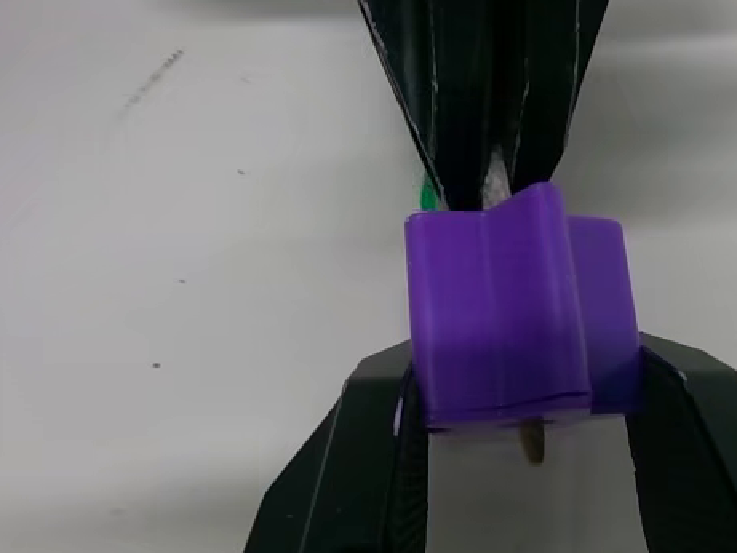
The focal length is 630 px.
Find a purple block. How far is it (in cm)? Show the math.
Location: (521, 304)
Edges: (509, 200), (533, 416)
Size in the image = sqrt((533 - 509)^2 + (416 - 200)^2) = 217 px
Physical size ≈ 2.8 cm
Depth = focal length * physical size / size in the image = 630 * 2.8 / 217 = 8.1 cm
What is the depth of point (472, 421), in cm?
7.7
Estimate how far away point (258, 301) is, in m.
0.111
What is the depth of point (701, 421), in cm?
6.8
